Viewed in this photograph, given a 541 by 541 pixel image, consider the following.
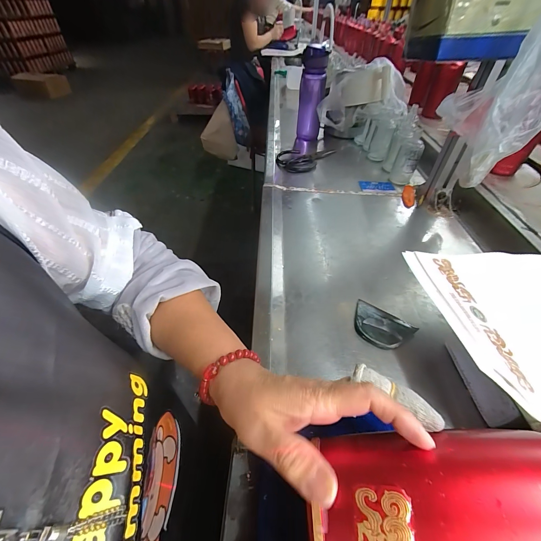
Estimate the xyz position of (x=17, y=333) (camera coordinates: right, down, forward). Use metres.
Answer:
(-0.142, 0.036, 0.153)

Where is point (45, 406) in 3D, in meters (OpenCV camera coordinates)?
(-0.121, 0.073, 0.146)

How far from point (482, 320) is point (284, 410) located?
266mm

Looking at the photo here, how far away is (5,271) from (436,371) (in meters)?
0.428

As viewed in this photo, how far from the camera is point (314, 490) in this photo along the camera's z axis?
15.2cm

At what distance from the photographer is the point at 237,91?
130.2cm

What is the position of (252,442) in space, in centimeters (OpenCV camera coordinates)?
(-1.2, 11.1, 17.5)

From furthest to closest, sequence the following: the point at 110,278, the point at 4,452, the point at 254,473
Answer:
the point at 110,278 > the point at 254,473 > the point at 4,452

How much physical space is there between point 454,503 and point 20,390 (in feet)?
0.815

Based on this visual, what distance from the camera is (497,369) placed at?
25.9 cm

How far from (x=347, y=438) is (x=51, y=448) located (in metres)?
0.179

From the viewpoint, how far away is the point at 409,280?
69.2 cm

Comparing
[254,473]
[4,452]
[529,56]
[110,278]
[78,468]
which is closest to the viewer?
[4,452]

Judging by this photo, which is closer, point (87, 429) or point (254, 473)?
point (87, 429)

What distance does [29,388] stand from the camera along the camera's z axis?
144mm

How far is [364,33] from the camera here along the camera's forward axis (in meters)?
1.763

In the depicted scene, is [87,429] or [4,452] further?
[87,429]

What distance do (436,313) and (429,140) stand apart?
2.136ft

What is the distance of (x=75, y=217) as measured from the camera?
8.82 inches

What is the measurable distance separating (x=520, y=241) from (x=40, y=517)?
708 mm

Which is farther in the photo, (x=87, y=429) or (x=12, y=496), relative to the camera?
(x=87, y=429)

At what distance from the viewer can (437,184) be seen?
0.601 m

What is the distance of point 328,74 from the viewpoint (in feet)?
4.335
